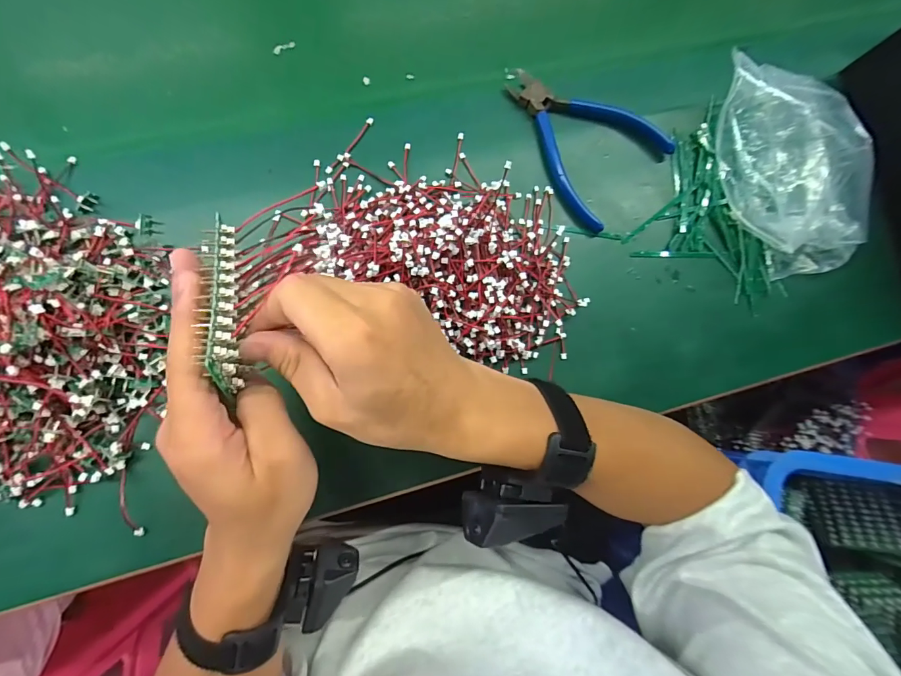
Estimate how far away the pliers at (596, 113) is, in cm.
34.8
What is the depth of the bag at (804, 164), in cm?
33.3
